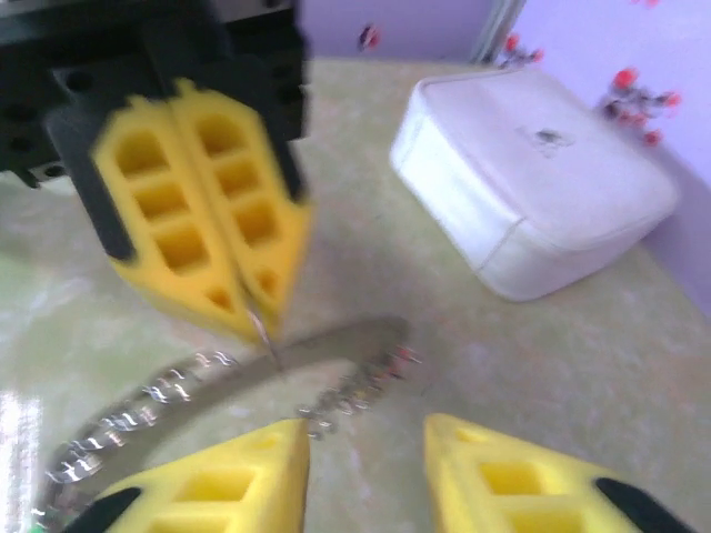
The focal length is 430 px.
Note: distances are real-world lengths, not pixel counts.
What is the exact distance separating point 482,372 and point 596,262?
17.7cm

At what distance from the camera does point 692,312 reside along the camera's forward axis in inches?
19.52

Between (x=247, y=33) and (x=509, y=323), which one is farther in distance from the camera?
(x=509, y=323)

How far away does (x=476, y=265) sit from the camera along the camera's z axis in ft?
1.47

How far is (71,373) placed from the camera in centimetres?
30.7

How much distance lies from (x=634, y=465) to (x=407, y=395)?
0.678ft

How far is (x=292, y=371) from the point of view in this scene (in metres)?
0.35

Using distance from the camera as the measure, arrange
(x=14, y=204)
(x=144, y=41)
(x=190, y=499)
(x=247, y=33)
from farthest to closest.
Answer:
(x=14, y=204)
(x=247, y=33)
(x=144, y=41)
(x=190, y=499)

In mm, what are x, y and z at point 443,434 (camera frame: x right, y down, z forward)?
(16, 31, 80)

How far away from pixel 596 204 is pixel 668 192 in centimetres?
10.8

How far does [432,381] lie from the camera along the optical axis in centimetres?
37.0

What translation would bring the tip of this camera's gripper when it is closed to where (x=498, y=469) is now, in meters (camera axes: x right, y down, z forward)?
(0.021, -0.003, -0.022)

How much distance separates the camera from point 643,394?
412 mm

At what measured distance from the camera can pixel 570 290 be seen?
0.47m

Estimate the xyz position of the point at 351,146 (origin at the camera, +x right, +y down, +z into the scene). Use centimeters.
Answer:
(-0.9, -14.8, 52.9)

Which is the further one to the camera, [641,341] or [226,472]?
[641,341]

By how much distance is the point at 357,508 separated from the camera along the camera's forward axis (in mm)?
300

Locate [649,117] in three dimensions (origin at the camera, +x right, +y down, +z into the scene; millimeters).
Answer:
(377, -195, 555)

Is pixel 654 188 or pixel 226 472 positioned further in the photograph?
pixel 654 188

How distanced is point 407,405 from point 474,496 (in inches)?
11.96

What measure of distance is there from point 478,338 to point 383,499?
0.556 feet

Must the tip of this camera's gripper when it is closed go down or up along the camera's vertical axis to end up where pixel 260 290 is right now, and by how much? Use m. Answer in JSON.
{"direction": "up", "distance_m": 0.031}

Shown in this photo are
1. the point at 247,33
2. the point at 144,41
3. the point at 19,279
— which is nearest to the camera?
the point at 144,41

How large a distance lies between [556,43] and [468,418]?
2.010 ft

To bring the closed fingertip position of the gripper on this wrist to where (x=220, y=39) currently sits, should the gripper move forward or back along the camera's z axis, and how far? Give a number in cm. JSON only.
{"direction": "forward", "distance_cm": 1.8}

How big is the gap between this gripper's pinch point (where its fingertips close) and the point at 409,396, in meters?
0.28

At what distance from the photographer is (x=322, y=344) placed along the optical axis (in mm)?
367
